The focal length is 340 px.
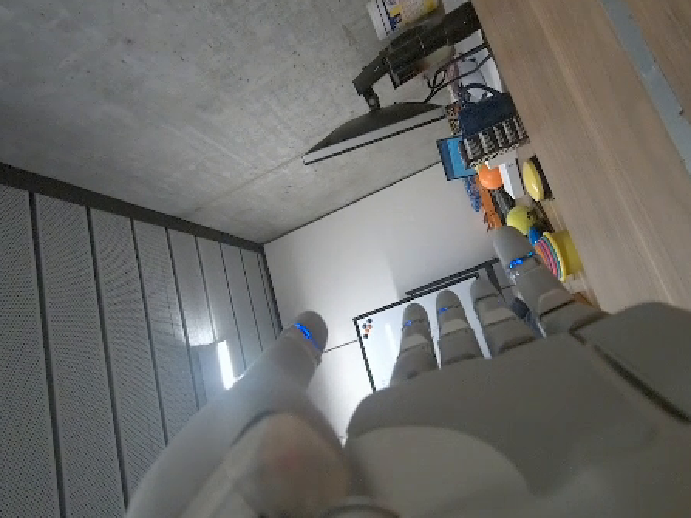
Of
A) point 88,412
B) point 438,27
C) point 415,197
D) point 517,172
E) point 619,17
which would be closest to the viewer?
point 619,17

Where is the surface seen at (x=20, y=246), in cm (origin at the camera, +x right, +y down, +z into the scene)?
(-113.8, -3.7, 129.8)

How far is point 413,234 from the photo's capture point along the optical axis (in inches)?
90.76

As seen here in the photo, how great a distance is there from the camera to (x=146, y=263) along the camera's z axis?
5.687 ft

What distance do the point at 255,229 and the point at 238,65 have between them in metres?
1.325

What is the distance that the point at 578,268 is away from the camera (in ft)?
1.767

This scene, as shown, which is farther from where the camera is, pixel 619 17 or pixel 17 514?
pixel 17 514

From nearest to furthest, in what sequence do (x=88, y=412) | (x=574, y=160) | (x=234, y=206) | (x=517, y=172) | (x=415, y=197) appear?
(x=574, y=160) → (x=517, y=172) → (x=88, y=412) → (x=234, y=206) → (x=415, y=197)

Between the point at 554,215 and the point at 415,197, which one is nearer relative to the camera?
the point at 554,215

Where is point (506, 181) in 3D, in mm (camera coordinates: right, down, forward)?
(407, -178, 842)

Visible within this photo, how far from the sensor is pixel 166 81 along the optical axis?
1218 mm

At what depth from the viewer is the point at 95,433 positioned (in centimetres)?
128.6

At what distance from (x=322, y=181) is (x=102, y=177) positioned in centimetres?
104.8

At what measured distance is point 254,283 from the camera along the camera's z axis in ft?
8.017

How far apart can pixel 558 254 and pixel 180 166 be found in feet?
5.215

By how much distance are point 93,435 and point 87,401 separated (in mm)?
114

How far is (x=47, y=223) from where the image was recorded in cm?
140.1

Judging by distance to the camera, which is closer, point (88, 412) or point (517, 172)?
point (517, 172)

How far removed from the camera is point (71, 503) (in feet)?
3.794

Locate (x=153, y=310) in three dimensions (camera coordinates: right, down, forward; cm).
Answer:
(-89.7, 22.4, 167.9)

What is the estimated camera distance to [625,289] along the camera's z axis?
12.88 inches

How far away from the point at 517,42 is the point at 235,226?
214.1cm

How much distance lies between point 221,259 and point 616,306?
217.0cm
